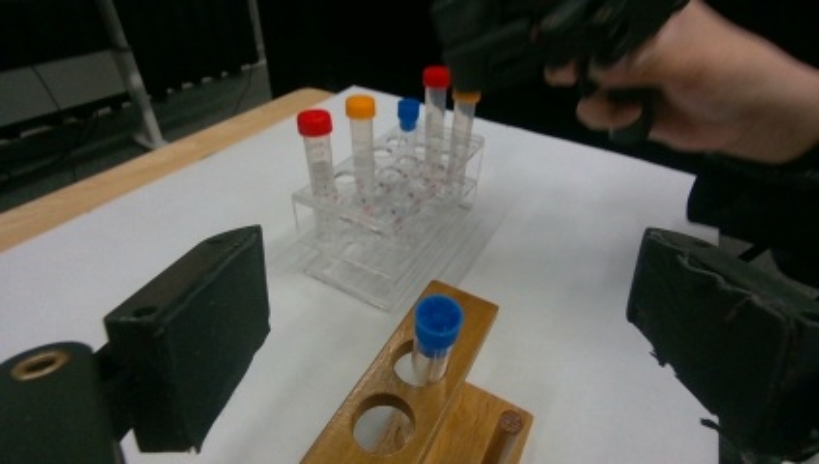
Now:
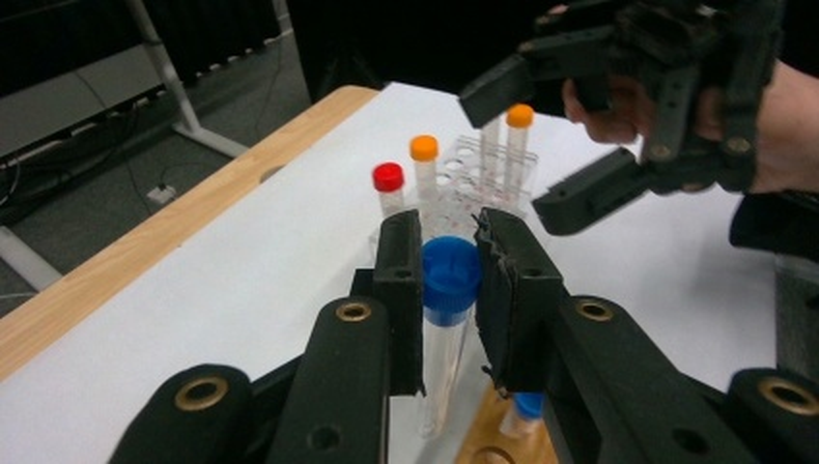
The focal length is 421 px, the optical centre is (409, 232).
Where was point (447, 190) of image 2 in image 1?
[386, 162]
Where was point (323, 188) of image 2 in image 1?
[263, 170]
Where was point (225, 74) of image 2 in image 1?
[196, 93]
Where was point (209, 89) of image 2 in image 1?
[178, 105]
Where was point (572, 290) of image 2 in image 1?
[513, 278]
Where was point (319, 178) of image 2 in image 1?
[261, 161]
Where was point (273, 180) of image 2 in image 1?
[210, 160]
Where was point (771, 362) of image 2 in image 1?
hidden
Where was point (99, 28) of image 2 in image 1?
[67, 31]
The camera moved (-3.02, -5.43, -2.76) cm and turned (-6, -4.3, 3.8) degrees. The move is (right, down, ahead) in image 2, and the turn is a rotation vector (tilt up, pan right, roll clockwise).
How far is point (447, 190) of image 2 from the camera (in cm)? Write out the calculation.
In image 1: (386, 162)
Lens distortion: small
Without the rotation = (386, 162) rotated by (6, 4.3, -3.8) degrees = (411, 117)
Parallax in y = 117 - 190 = -73 px
Pixels from centre = 117 - 232 = -115 px
Depth = (focal length × move down - pixels from centre × move ahead) / parallax = (421 × (-5.43) - (-115) × (-2.76)) / (-73) = (-2286.03 - 317.4) / (-73) = -2603.43 / (-73) = 35.7 cm
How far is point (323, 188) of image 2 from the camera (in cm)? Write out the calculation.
In image 1: (263, 170)
Lens distortion: small
Without the rotation = (263, 170) rotated by (6, 4.3, -3.8) degrees = (290, 135)
Parallax in y = 135 - 188 = -53 px
Pixels from centre = 135 - 232 = -97 px
Depth = (focal length × move down - pixels from centre × move ahead) / parallax = (421 × (-5.43) - (-97) × (-2.76)) / (-53) = (-2286.03 - 267.72) / (-53) = -2553.75 / (-53) = 48.2 cm
